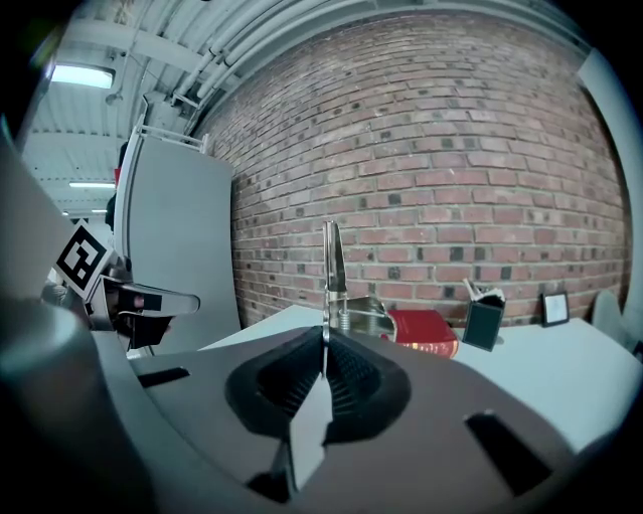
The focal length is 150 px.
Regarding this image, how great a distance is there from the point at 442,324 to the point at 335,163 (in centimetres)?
61.6

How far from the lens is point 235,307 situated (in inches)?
30.39

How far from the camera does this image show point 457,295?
0.363 meters

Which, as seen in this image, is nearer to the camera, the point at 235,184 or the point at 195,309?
the point at 195,309

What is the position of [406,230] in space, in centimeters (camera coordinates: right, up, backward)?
(25.8, 8.0, -42.5)

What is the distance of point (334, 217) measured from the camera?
1.746ft

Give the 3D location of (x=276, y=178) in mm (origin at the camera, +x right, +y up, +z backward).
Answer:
(-213, 368, -648)

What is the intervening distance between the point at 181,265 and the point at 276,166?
0.620m

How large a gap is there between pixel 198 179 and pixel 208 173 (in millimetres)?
68

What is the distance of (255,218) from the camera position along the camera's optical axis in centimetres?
73.6

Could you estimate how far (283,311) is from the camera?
0.588 meters

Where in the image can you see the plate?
(332, 261)

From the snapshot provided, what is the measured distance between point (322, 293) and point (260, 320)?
0.469 metres

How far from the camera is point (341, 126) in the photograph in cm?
47.8

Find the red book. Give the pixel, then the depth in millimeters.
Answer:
(427, 329), 310 millimeters

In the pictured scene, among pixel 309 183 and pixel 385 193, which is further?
pixel 309 183

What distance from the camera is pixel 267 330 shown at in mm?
442

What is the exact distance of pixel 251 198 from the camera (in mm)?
743

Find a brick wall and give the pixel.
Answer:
(453, 151)

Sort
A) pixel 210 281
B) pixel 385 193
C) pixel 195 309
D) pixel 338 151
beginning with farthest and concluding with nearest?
pixel 210 281, pixel 195 309, pixel 338 151, pixel 385 193
